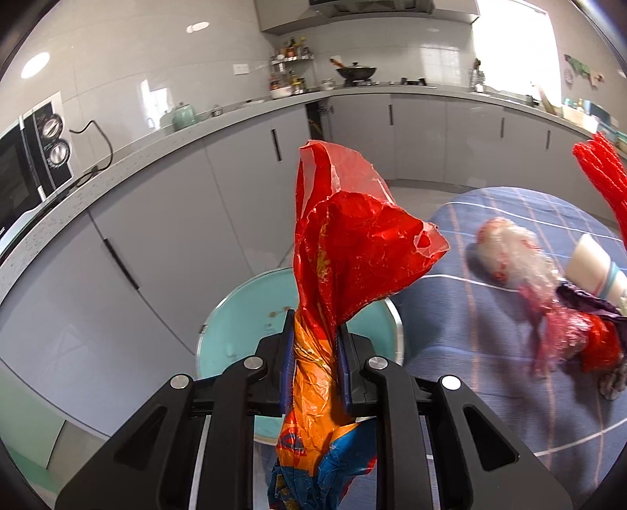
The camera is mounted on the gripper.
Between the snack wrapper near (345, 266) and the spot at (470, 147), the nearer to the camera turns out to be the snack wrapper near (345, 266).
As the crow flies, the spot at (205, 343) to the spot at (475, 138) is 181 centimeters.
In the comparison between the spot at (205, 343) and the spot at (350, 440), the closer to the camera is the spot at (350, 440).
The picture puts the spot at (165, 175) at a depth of 50 centimeters.
